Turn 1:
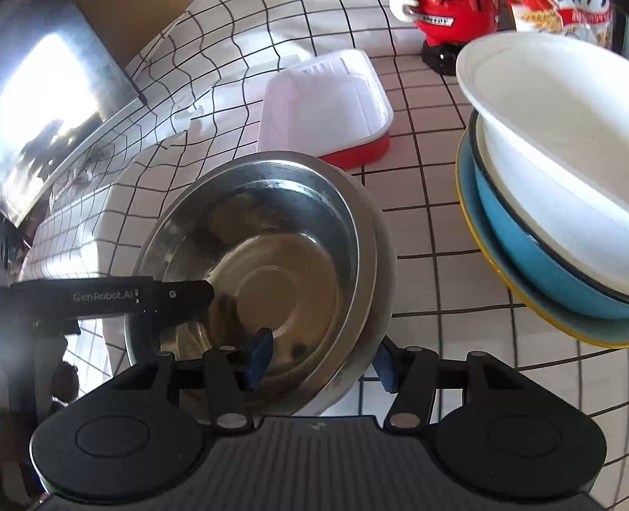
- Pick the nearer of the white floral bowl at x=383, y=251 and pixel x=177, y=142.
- Between pixel x=177, y=142 and the white floral bowl at x=383, y=251, the nearer to the camera turns out to be the white floral bowl at x=383, y=251.
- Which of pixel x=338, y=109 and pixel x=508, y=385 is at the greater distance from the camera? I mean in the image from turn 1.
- Ranking pixel x=338, y=109 and pixel x=508, y=385 by depth, the farther comes out as pixel x=338, y=109.
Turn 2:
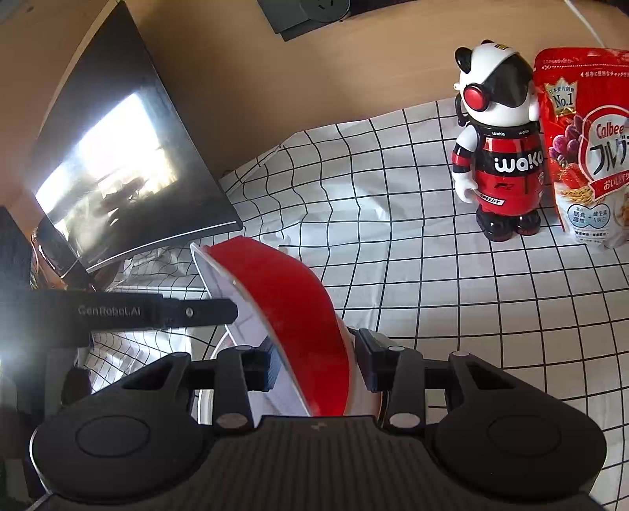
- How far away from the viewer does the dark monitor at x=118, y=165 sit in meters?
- From the lens, the dark monitor at x=118, y=165 is about 0.423 m away.
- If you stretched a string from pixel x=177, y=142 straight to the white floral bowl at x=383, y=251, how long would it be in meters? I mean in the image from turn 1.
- The segment joining pixel x=177, y=142 and the white floral bowl at x=383, y=251 has a length of 0.363 m.
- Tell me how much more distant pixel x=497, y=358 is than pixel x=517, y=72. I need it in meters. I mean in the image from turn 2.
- Pixel x=497, y=358 is farther from the camera than pixel x=517, y=72 by 0.067 m.
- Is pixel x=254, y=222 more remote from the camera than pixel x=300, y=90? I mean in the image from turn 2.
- Yep
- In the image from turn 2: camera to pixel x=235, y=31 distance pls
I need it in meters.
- The distance between the lens and pixel x=235, y=31 is 0.318 m.
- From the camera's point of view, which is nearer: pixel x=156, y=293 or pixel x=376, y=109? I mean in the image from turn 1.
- Of pixel x=376, y=109 and pixel x=156, y=293, the one nearer the lens is pixel x=156, y=293.
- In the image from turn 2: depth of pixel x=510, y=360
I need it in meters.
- The camera sees pixel x=510, y=360 at a depth of 0.238 m.
